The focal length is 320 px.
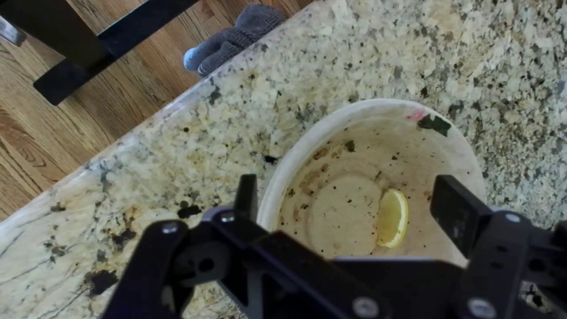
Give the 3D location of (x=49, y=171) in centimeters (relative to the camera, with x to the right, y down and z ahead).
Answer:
(-77.1, 3.8, 106.2)

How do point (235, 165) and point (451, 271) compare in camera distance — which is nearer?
point (451, 271)

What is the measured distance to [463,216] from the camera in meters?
0.132

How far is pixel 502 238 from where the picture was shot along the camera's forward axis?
97mm

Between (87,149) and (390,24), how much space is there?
3.621ft

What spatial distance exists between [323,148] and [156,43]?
1039 mm

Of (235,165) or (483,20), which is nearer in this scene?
(235,165)

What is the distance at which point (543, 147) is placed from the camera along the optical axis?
38.0 cm

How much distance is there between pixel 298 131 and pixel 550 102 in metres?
0.312

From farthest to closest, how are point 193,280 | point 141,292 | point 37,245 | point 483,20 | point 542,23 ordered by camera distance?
point 542,23
point 483,20
point 37,245
point 193,280
point 141,292

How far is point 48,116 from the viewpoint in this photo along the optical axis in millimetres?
1038

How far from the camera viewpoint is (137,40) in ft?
3.179

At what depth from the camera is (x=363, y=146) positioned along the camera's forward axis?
10.99 inches

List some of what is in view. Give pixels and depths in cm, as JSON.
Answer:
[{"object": "lemon wedge", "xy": [393, 219], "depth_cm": 28.8}]

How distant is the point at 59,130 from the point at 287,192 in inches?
42.86

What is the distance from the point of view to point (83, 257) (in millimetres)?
238

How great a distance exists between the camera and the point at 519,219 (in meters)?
0.115

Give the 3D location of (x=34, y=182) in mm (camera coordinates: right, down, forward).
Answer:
(-813, 73, 1052)
